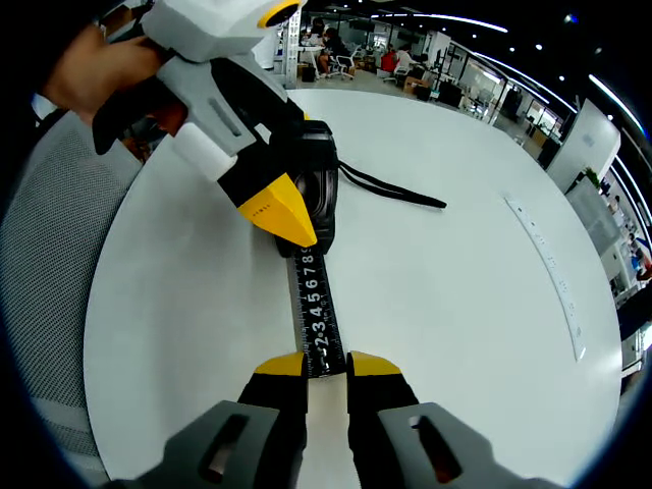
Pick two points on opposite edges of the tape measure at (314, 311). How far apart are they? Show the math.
Real size: about 2.3 cm
Opposite edges: (297, 315), (333, 308)
Size in the image = sqrt((333 - 297)^2 + (315 - 308)^2) = 37 px
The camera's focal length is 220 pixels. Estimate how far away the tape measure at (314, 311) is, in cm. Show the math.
Distance from the camera = focal length * real size / size in the image = 220 * 2.3 / 37 = 13.7 cm
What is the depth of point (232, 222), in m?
0.178
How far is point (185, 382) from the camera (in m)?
0.102
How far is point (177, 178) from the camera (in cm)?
20.9
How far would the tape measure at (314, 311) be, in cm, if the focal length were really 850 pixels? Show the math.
Distance from the camera = focal length * real size / size in the image = 850 * 2.3 / 37 = 52.8 cm
